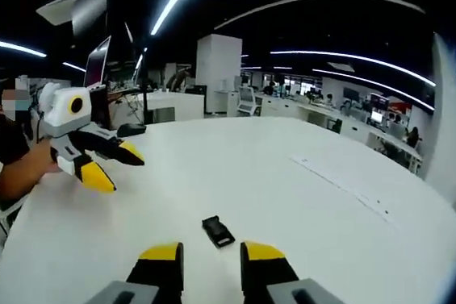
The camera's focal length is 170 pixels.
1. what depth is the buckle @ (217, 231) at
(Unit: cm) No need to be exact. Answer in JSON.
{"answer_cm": 17}
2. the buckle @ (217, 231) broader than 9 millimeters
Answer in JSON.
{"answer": true}
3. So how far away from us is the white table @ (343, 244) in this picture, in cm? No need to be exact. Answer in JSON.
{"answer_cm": 15}
